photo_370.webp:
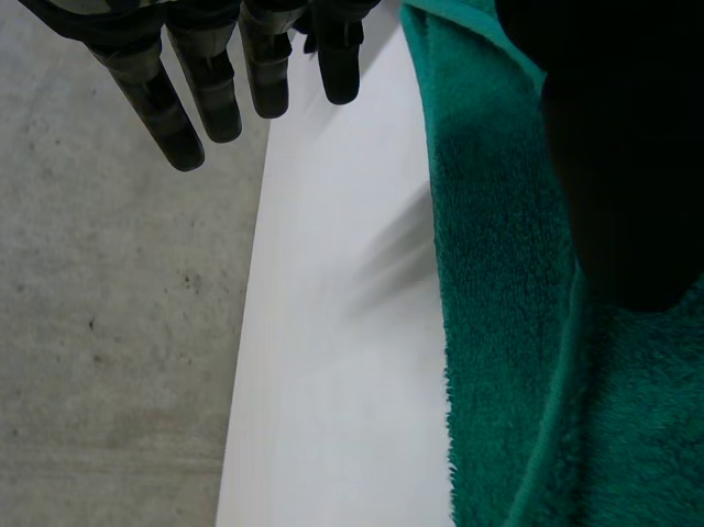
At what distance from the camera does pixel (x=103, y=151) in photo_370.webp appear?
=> roughly 561 millimeters
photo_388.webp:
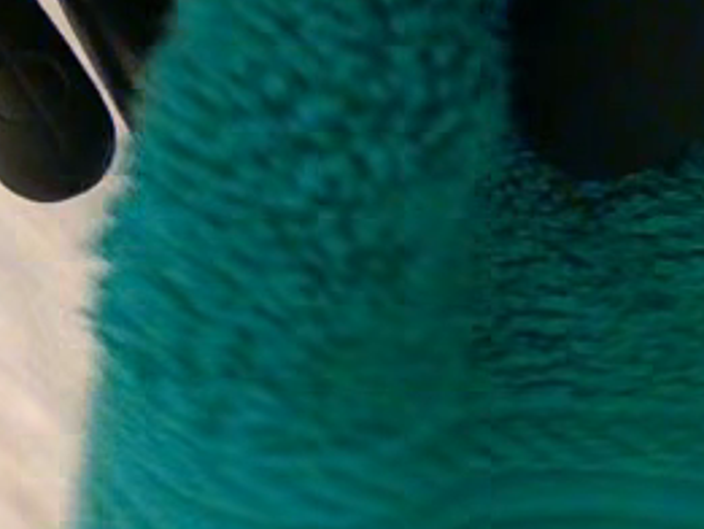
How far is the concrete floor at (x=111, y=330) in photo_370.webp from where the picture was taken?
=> roughly 486 millimeters
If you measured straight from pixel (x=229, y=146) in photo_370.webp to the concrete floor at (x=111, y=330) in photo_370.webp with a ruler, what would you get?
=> roughly 326 millimeters
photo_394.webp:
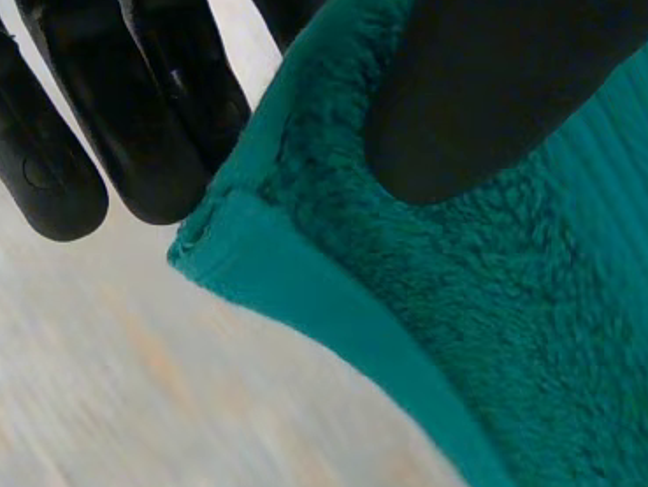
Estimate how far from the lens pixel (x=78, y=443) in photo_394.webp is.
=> roughly 569 millimeters
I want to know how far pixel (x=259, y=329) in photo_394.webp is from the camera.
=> roughly 564 millimeters
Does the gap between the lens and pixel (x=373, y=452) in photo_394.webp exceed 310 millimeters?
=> yes
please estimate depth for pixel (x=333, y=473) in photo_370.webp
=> roughly 276 millimeters
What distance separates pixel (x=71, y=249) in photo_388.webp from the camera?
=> roughly 516 millimeters
